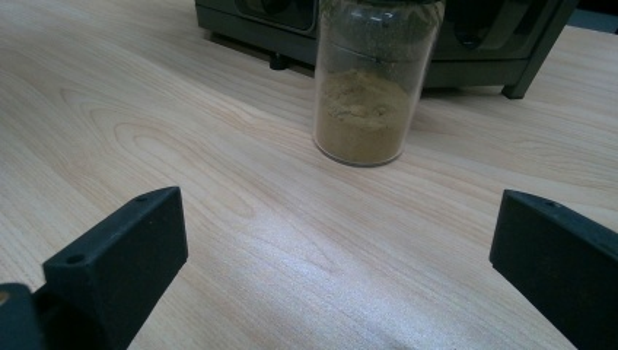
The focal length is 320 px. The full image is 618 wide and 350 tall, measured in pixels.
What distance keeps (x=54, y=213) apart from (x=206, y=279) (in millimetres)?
72

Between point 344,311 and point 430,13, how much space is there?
0.112m

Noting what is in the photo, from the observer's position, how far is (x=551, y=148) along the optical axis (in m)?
0.180

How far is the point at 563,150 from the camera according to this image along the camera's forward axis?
0.178 m

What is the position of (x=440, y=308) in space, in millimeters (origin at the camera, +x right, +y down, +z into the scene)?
(45, 45, 107)

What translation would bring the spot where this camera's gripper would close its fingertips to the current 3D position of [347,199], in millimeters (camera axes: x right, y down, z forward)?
(9, 2, 30)

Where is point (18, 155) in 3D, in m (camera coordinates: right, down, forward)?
(-0.140, -0.010, 0.151)

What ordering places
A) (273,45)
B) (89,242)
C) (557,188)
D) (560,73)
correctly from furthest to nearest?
1. (560,73)
2. (273,45)
3. (557,188)
4. (89,242)

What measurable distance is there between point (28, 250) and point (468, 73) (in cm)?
23.8

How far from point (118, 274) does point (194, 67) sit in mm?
205

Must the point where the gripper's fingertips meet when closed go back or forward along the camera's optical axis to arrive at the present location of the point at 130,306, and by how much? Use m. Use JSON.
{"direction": "back", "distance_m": 0.051}

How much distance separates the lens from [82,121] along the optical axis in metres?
0.175

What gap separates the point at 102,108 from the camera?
0.612 feet

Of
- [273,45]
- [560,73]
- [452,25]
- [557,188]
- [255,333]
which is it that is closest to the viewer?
[255,333]

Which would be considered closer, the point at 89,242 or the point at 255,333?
the point at 89,242

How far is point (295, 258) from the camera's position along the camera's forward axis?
118 mm

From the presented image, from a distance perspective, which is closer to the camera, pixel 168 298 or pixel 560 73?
pixel 168 298

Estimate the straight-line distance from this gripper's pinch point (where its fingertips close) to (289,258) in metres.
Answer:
0.028

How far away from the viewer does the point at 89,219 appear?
12.6 centimetres

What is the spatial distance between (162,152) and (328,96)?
0.288 feet

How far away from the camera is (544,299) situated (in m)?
0.071

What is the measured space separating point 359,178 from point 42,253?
0.426ft

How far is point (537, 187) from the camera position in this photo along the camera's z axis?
155 mm

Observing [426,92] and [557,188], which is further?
[426,92]

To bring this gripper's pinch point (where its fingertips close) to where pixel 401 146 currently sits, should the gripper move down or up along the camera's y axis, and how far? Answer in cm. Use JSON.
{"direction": "up", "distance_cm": 2.3}

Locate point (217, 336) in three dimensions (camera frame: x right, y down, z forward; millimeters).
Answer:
(-28, 49, 97)

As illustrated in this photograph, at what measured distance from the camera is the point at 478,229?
133 millimetres
